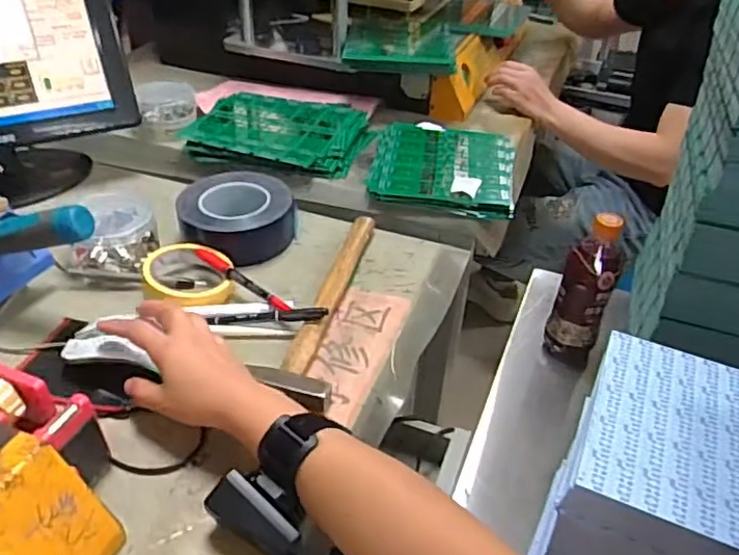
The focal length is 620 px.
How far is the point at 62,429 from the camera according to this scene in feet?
1.397

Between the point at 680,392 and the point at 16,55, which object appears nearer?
the point at 680,392

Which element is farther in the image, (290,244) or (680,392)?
(290,244)

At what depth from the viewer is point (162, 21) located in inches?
47.42

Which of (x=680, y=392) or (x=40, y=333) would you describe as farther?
(x=40, y=333)

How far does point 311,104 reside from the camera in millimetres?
1031

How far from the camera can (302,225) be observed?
31.40 inches

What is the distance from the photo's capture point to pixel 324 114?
99.7 centimetres

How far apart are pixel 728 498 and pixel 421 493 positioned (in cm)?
19.7

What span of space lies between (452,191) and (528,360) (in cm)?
25.4

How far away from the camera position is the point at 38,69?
2.516 ft

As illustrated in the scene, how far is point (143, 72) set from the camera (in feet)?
4.119

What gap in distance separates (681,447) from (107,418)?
1.462 feet

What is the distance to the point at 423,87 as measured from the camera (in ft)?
3.432

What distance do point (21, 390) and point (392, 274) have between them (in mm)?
390

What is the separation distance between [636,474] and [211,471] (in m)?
0.312

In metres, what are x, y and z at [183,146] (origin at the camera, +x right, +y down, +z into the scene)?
(-0.285, -0.201, 0.952)

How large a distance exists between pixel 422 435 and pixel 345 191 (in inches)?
13.68

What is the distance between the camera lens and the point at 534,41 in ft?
4.944

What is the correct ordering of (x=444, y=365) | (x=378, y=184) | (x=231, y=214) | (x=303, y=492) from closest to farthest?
(x=303, y=492) → (x=231, y=214) → (x=378, y=184) → (x=444, y=365)

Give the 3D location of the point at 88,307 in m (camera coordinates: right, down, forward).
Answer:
(-0.297, 0.031, 0.659)

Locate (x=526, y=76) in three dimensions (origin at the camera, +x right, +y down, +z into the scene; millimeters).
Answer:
(267, -341, 1056)

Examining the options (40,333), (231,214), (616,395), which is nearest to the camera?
(616,395)
